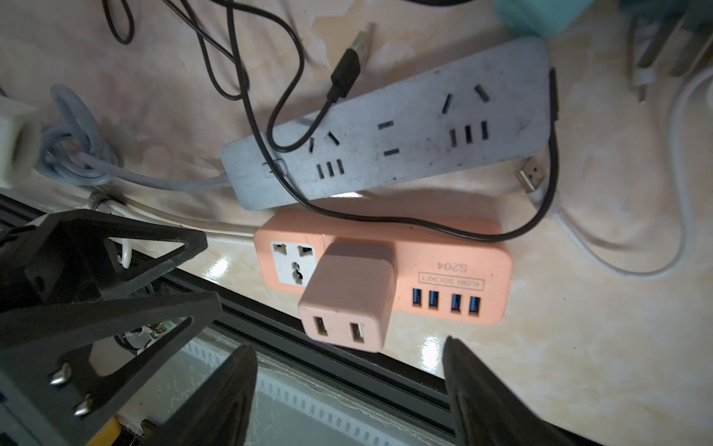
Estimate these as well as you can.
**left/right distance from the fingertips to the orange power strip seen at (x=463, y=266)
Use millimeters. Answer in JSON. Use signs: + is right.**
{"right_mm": 61}

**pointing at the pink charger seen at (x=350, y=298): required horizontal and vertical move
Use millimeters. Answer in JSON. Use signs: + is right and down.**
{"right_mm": 0, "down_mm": -6}

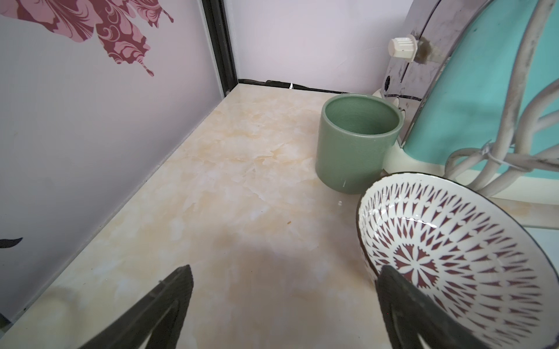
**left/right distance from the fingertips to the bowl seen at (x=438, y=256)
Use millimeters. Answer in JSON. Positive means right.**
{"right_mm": 126}

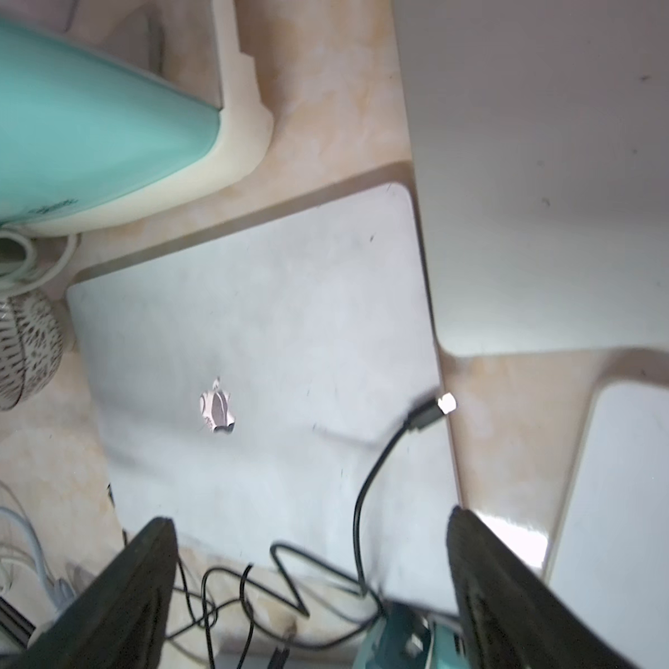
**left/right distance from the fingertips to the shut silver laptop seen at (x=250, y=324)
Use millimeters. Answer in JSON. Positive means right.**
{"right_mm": -40}

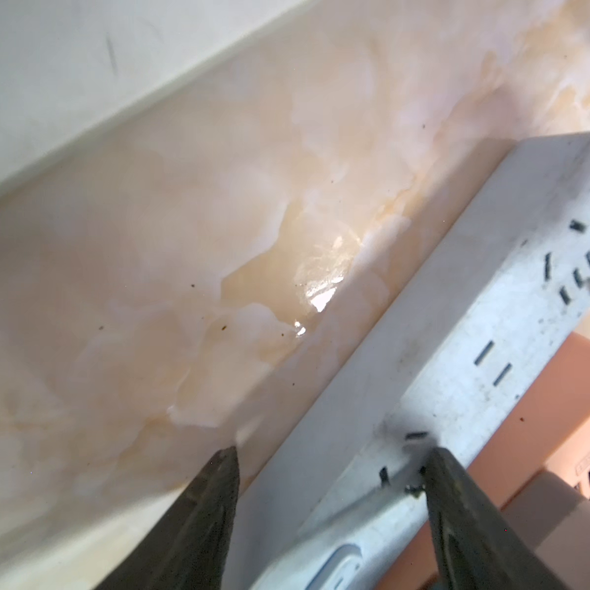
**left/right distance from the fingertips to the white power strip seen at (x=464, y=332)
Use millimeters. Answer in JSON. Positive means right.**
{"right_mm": 33}

